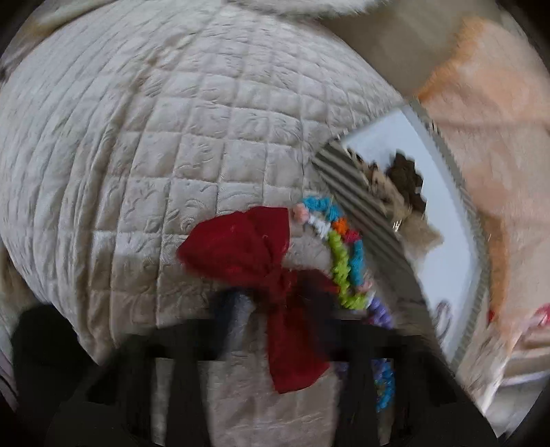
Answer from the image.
Depth-wise, of the spot at pixel 398,138 and the spot at pixel 251,65, the nearer is the spot at pixel 251,65.
As far as I can tell, the spot at pixel 183,330 is 7 cm from the camera.
Between the spot at pixel 136,226 and the spot at pixel 421,114, the one lying at greater depth is the spot at pixel 421,114.
The distance from the camera to the spot at pixel 154,191 is 11 cm.
The distance from the camera to the spot at pixel 291,64 is 19 cm.
A string stretched from the spot at pixel 251,65 to the spot at pixel 136,226 would measure 18 cm.
